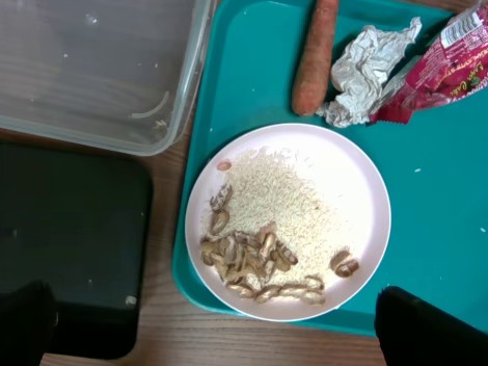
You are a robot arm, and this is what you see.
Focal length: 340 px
1. Robot self-check: advance 52 cm in gripper direction; still short of the carrot at (312, 80)?
no
2. From the wrist cam's point of view, where is the glossy red wrapper at (476, 53) relative to the gripper's aim, horizontally and vertically? Tell me briefly.
Just 21.2 cm right and 4.5 cm up.
3. How much up or down, in tool terms, separates the jaws' aim from the carrot at (312, 80)? Tell me briefly.
Should be 2.4 cm up.
